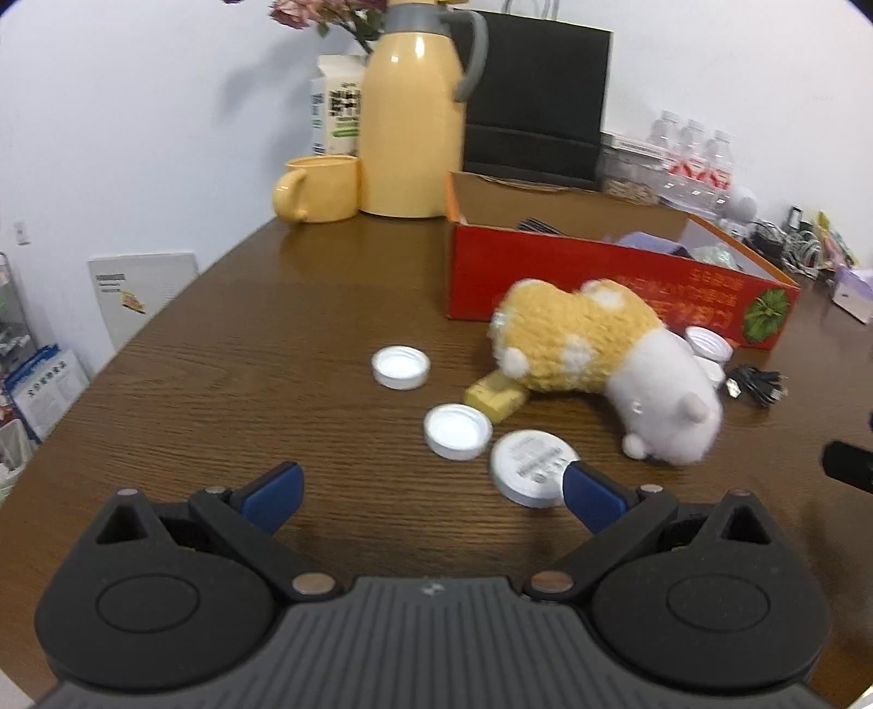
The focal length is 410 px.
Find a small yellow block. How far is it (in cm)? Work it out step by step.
Location: (497, 396)
Opposite edges: (475, 382), (515, 410)
Size in the image = sqrt((515 - 475)^2 + (410 - 382)^2) = 49 px
Real size ≈ 2.6 cm
Distance = focal length * real size / size in the image = 410 * 2.6 / 49 = 21.8 cm
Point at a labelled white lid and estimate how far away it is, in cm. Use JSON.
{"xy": [532, 464], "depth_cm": 17.4}
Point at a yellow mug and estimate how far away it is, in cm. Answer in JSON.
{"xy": [320, 188], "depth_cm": 45.1}
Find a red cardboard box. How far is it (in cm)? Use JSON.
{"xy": [582, 261], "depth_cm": 25.5}
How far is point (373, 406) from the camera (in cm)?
21.3
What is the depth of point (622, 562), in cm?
6.6
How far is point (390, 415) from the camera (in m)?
0.208
